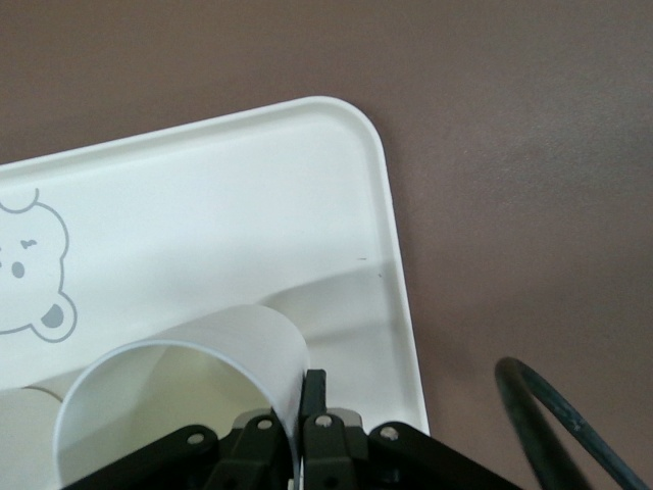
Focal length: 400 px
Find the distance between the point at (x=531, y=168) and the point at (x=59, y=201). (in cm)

Somewhere around 25.6 centimeters.

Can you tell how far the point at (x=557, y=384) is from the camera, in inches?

Maybe 8.0 inches.

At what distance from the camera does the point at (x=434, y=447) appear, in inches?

4.1 inches.

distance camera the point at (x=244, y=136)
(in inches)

8.2 inches from the camera.

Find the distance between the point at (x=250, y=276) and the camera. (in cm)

Somewhere near 21.4 centimeters.

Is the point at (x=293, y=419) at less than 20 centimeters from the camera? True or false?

True.

